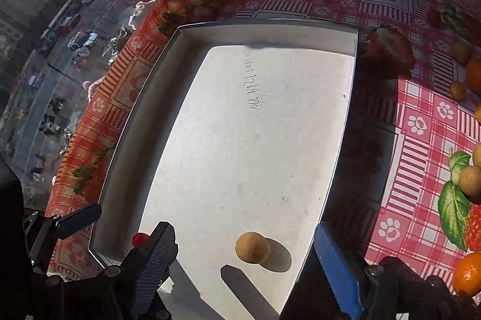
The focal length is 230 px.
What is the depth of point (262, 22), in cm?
19.7
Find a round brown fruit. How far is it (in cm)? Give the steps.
Position in the image: (252, 248)
Edges: (238, 238), (267, 258)
Size in the image = sqrt((267 - 238)**2 + (258 - 238)**2) = 35 px
Actual size ~ 2.6 cm
Distance = focal length * actual size / size in the image = 230 * 2.6 / 35 = 17.1 cm
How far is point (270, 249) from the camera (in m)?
0.173
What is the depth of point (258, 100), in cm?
20.9
